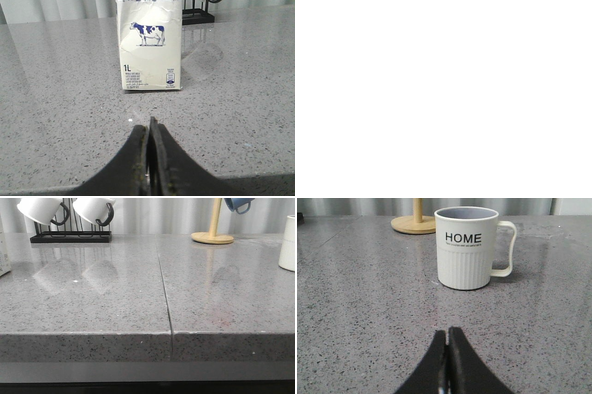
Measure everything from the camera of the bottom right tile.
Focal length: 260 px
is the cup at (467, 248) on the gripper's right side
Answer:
Yes
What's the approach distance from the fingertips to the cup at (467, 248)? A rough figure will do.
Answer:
~8 in
